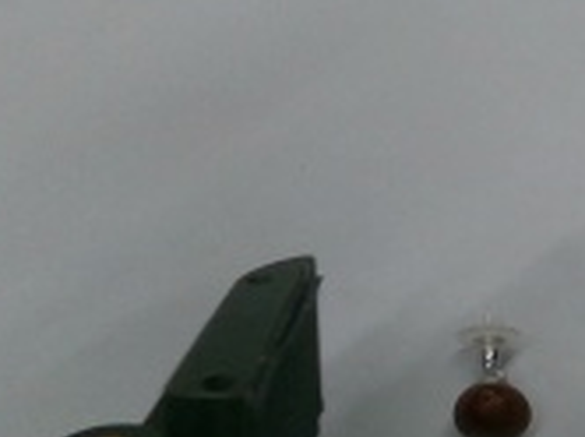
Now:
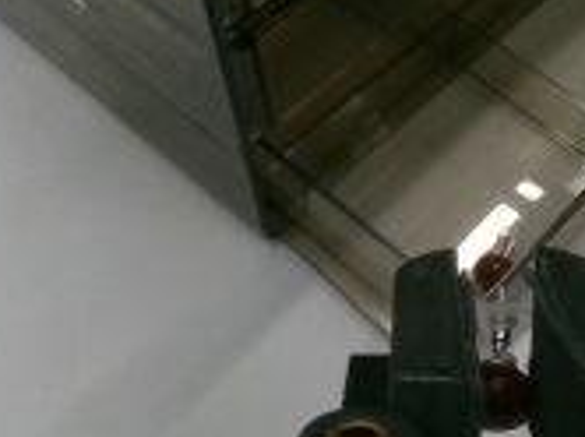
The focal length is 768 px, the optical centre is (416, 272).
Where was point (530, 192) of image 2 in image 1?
out of view
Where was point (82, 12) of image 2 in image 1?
out of view
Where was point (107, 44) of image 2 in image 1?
out of view
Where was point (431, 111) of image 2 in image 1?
out of view
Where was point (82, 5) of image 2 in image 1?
out of view
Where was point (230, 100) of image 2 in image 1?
out of view
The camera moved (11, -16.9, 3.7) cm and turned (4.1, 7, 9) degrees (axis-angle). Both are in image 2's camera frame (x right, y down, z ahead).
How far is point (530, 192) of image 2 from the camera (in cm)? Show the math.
Match in image 1: out of view, so can't triangulate
Depth by eye ≈ 21.3 cm
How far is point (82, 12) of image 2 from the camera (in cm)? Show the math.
Match in image 1: out of view, so can't triangulate
Depth by eye ≈ 17.9 cm
